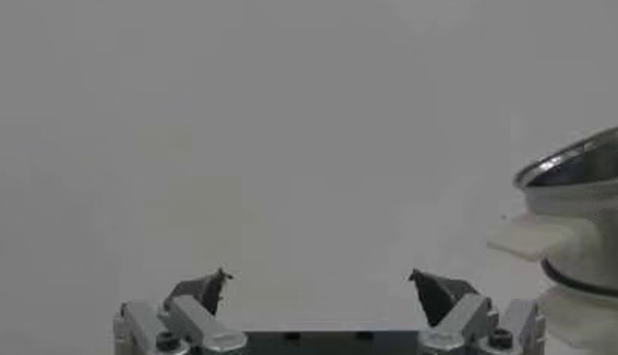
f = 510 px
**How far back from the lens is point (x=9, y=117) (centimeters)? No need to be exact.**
51cm

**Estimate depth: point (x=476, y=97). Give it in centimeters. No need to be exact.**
62cm

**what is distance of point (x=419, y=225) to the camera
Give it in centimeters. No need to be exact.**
61cm

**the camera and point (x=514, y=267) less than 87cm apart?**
Yes

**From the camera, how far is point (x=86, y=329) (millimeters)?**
536mm

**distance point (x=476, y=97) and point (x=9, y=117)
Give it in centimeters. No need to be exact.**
52cm

